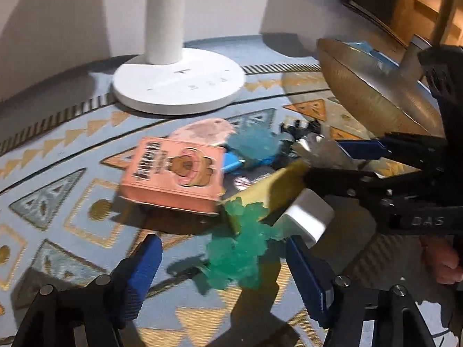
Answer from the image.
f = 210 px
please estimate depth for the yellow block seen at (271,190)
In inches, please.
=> 5.4 inches from the camera.
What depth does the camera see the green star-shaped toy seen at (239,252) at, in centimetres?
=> 10.3 centimetres, roughly.
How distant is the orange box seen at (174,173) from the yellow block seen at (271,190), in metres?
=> Looks like 0.062 metres.
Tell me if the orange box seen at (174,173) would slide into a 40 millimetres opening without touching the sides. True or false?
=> False.
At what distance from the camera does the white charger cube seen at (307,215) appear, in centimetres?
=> It's 11.8 centimetres away.
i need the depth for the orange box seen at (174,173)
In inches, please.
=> Depth: 4.6 inches.
